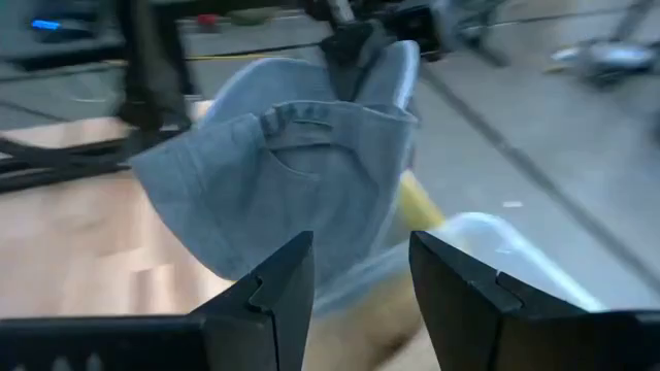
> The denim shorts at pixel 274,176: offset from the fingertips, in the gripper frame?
Left 5.8 centimeters, down 2.8 centimeters, forward 15.0 centimeters
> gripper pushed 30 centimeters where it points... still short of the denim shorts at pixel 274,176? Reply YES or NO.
NO
